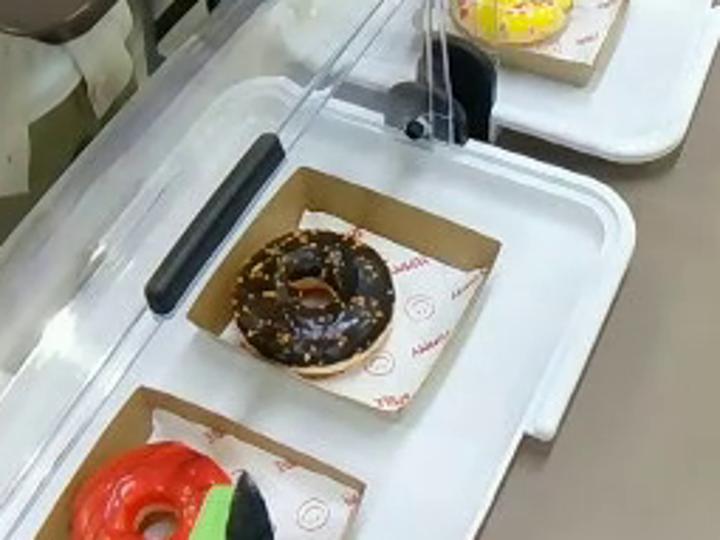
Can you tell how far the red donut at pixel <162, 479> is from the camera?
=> 49.5 cm
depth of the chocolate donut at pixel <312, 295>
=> 58.1 cm
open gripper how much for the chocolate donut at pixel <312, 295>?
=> 9.1 cm
